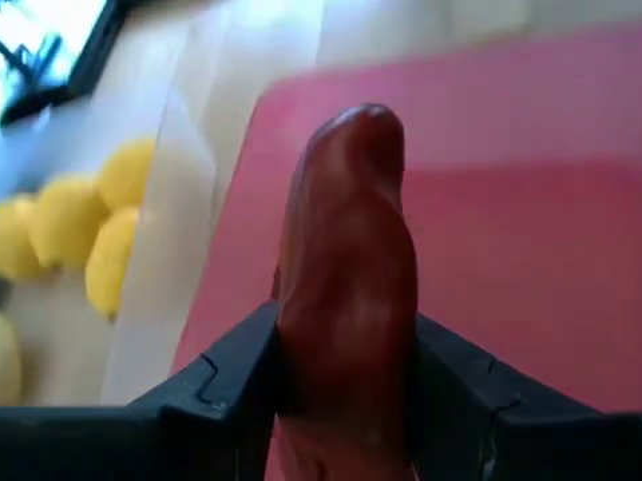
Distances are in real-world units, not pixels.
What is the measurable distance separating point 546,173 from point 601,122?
38mm

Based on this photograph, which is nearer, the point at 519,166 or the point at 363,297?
the point at 363,297

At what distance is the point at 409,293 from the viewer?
84 millimetres

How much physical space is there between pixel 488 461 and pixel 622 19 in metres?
0.281

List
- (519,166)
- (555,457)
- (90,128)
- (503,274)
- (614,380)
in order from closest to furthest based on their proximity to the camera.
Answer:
(555,457) < (614,380) < (503,274) < (519,166) < (90,128)

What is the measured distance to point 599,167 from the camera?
210 mm

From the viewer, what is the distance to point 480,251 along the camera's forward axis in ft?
0.689

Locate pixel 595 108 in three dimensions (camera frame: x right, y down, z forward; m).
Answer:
(0.138, -0.066, 0.225)

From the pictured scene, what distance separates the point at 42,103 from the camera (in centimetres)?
38.6

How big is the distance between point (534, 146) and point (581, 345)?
10.2 centimetres

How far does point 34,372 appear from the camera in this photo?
264mm

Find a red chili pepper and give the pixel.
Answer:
(347, 267)

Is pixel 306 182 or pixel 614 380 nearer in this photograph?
pixel 306 182

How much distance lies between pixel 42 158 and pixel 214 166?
0.176 metres

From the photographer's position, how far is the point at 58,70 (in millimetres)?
409

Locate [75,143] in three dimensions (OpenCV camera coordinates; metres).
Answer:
(-0.217, -0.086, 0.372)

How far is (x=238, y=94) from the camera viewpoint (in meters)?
0.334

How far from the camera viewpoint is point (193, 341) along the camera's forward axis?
164 millimetres
